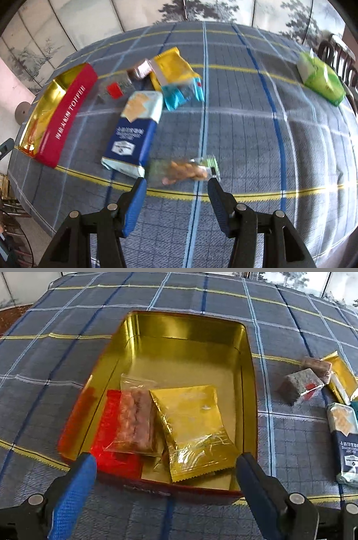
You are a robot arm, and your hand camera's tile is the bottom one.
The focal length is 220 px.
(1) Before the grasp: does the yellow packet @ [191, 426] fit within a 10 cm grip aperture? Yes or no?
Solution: Yes.
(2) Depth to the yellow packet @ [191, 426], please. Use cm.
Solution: 19.2 cm from the camera.
